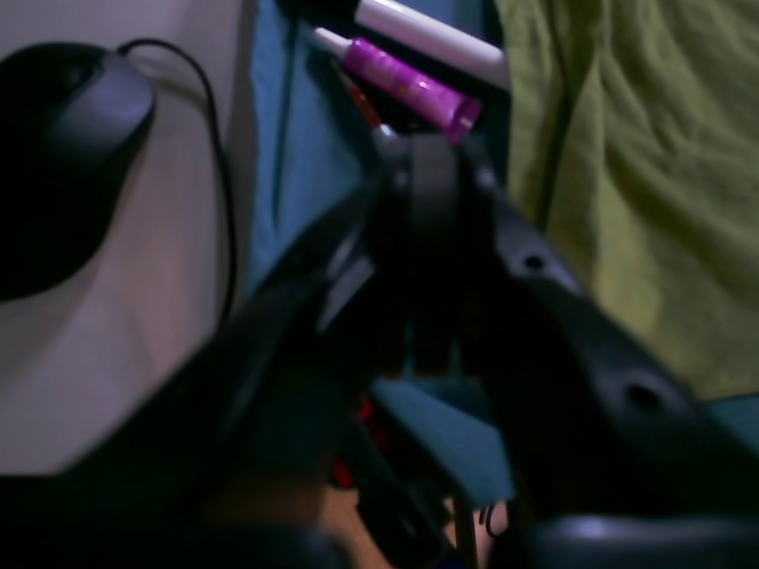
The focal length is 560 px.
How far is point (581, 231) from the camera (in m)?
0.251
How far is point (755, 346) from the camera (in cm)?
27.7
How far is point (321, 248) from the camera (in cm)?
8.7
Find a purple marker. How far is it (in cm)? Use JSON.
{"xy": [443, 104], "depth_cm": 26.7}
